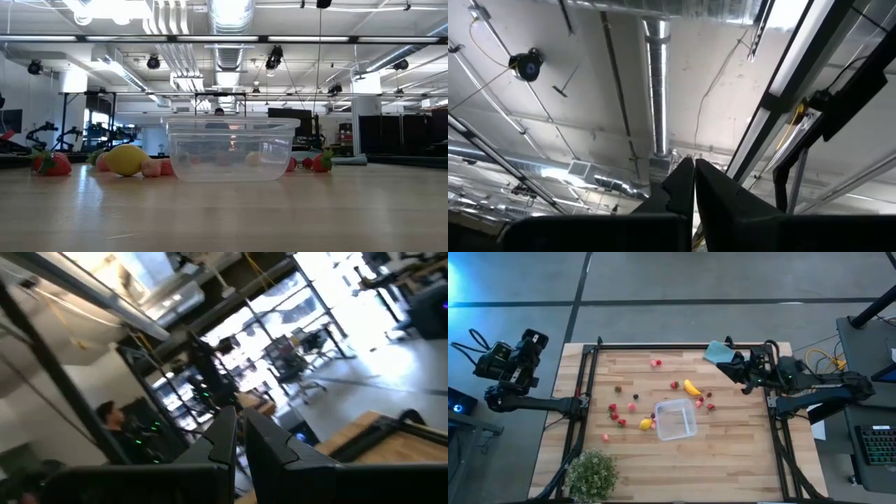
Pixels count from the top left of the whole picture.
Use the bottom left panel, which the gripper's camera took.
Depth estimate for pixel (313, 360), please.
474.5 cm, roughly.

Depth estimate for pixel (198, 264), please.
355.9 cm, roughly.

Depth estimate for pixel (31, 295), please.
242.8 cm, roughly.

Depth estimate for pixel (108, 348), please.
411.0 cm, roughly.

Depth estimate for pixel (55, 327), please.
302.0 cm, roughly.

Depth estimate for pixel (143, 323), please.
320.3 cm, roughly.

